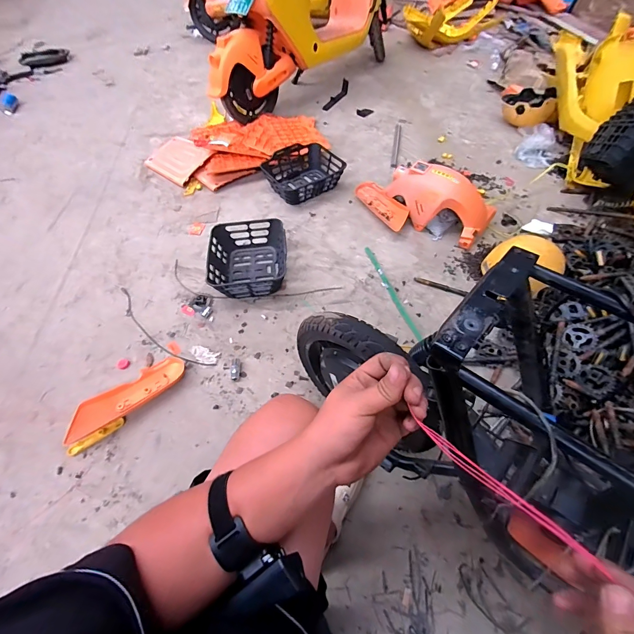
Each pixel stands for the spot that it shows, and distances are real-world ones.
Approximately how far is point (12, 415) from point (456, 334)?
1.324 meters

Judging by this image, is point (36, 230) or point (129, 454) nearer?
point (129, 454)

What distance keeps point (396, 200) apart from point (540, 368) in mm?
1167

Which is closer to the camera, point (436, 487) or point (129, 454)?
point (436, 487)

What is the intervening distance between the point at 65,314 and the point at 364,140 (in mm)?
1779

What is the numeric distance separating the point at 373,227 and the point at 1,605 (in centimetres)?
149.1

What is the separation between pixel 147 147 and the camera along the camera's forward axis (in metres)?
2.071

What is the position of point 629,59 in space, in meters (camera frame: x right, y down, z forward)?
(1.451, -1.194, 1.571)

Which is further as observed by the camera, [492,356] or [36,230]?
[36,230]

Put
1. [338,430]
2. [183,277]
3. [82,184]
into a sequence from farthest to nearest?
[82,184] > [183,277] > [338,430]

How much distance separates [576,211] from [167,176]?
2049mm

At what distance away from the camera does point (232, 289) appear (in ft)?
4.120

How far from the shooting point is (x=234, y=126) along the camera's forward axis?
2.116 m

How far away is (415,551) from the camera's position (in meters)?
0.804

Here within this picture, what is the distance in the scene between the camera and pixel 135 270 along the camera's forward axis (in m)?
1.432

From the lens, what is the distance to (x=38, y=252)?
60.15 inches

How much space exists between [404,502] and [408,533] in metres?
0.068

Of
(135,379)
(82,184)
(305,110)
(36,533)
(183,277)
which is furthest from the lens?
(305,110)

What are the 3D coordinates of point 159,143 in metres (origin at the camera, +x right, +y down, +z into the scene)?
(-0.963, -1.063, 2.074)

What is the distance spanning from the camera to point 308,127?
1.946 meters

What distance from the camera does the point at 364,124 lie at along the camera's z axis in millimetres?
2137

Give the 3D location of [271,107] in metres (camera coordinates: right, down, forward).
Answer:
(-0.299, -1.383, 2.233)

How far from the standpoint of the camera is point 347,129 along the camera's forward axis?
213.0cm
